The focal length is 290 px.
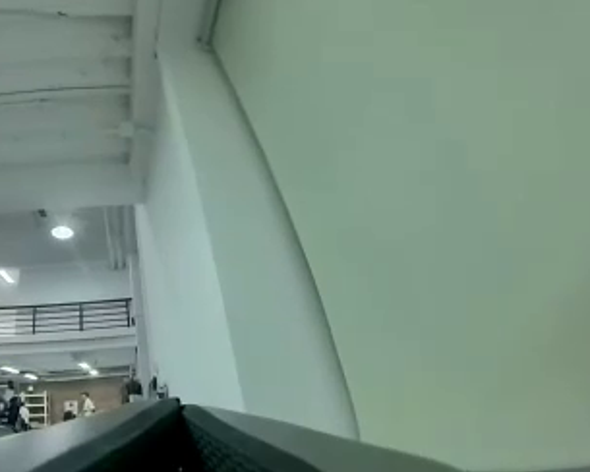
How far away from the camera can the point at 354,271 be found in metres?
0.544

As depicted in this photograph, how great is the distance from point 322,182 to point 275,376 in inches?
14.99

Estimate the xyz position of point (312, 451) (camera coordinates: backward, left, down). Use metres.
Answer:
(-0.073, -0.009, 0.059)

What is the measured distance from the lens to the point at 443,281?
0.400 meters

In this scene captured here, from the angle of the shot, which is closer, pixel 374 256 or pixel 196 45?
pixel 374 256

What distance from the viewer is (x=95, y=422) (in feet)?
0.214

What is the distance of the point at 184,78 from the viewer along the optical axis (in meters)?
0.889

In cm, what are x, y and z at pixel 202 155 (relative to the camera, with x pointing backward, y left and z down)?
(-71.7, 22.7, -21.1)

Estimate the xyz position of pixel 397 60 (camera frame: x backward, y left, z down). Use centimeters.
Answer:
(-42.6, -16.5, -25.4)

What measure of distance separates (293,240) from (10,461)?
663 mm

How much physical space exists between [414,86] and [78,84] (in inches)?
60.89

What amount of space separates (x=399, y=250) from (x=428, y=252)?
50mm

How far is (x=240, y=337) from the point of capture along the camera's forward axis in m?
0.518

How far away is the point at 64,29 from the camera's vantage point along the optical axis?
899 millimetres

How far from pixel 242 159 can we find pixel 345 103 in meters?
0.332

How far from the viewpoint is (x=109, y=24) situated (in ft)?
3.278

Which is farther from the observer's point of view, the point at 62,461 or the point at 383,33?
the point at 383,33

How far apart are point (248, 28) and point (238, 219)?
0.602 meters

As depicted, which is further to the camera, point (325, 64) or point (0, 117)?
point (0, 117)

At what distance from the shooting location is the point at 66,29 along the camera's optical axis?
90.4 centimetres

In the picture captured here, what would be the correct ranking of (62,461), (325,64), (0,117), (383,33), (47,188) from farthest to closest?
(47,188) → (0,117) → (325,64) → (383,33) → (62,461)

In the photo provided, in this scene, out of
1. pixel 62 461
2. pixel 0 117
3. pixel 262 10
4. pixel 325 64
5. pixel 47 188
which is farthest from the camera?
pixel 47 188

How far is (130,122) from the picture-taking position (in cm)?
128.6
